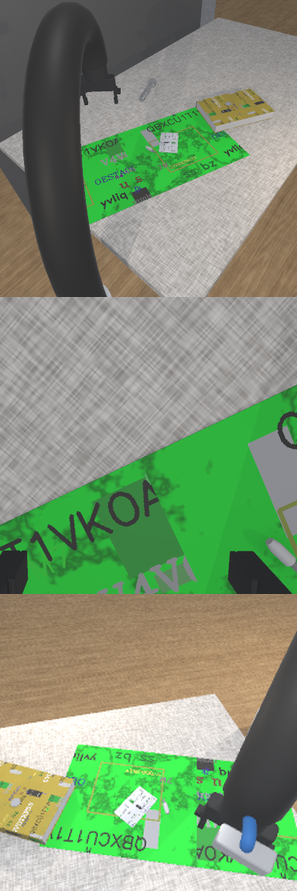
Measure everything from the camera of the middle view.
(1) What forward distance along the gripper's pointing direction separates the fingertips from the plug near (x=283, y=554) (cm)?
Solution: 12.0
(2) Sideways move to line up with the plug near (x=283, y=554), please. (in cm)
Solution: 12.7 to the right
